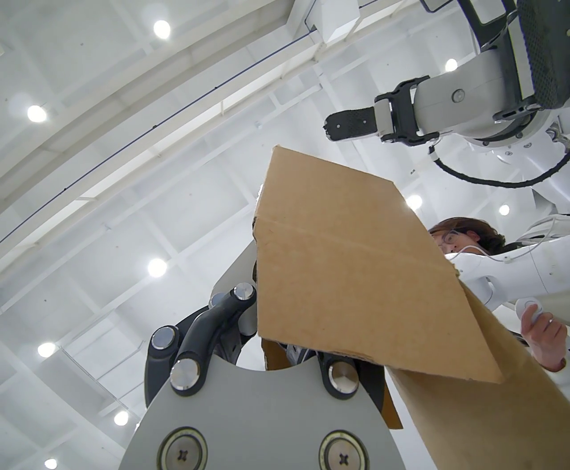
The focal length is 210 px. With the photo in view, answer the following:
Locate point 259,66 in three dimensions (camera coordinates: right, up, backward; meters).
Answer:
(-0.256, 2.394, -3.058)

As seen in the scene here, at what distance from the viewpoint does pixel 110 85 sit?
2.814 meters

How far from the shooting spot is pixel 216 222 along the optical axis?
4033 mm

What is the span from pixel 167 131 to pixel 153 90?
0.813 metres

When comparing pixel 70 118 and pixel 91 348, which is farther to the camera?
pixel 91 348

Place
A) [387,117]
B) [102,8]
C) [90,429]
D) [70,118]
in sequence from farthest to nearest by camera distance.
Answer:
[90,429]
[70,118]
[102,8]
[387,117]

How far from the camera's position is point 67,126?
9.710 ft

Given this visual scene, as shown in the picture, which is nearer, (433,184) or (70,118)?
(70,118)

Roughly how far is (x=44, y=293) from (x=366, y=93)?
677.6 cm

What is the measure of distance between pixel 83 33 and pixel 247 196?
3.062 m

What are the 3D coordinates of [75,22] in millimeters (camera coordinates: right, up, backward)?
(-2457, 2539, -2260)

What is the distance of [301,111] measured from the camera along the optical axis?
3.611 meters

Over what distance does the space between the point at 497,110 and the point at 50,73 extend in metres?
4.366

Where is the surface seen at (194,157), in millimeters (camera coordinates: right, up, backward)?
(-1443, 1242, -3742)

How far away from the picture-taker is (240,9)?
273.6 centimetres

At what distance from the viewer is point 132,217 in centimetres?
388.0

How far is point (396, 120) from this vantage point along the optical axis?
0.153 meters

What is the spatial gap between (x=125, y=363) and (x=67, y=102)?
14.926 feet

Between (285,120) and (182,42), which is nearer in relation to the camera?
(182,42)

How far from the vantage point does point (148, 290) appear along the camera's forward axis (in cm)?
402.4

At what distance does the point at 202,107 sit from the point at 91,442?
6434 mm

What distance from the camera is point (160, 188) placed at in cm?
379.0

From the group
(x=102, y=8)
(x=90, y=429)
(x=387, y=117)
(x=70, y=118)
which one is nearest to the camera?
(x=387, y=117)
